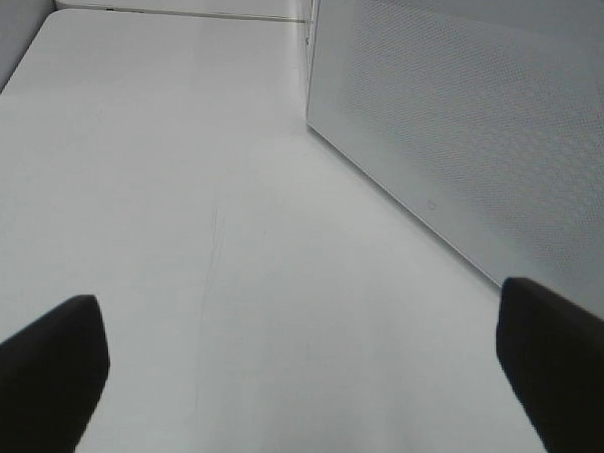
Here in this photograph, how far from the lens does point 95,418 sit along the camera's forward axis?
0.349 meters

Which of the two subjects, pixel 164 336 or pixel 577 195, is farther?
pixel 164 336

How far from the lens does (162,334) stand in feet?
1.282

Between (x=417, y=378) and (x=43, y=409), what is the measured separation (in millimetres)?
326

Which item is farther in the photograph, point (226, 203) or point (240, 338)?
point (226, 203)

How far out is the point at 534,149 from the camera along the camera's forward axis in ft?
1.105

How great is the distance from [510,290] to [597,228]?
0.843ft

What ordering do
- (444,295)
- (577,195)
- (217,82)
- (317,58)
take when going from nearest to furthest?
1. (577,195)
2. (444,295)
3. (317,58)
4. (217,82)

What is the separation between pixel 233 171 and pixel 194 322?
0.171 m

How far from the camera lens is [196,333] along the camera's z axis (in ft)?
1.288

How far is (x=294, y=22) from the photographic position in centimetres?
69.8

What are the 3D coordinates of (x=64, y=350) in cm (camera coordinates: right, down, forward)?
(-4.8, 2.5, 10.3)

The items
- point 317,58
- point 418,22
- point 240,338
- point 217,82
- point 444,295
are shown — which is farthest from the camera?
point 217,82

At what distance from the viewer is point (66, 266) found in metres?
0.423

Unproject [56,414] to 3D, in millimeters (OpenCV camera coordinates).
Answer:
(-49, 37, 101)

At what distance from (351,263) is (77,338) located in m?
0.349

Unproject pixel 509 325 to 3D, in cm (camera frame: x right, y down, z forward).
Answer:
(4.8, 2.3, 11.7)

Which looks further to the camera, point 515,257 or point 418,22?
point 515,257

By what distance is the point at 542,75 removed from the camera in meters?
0.307

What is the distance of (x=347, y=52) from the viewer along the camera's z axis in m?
0.439

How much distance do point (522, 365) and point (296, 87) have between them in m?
0.534

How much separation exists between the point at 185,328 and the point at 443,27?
29.7cm

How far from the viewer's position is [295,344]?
39.3 cm
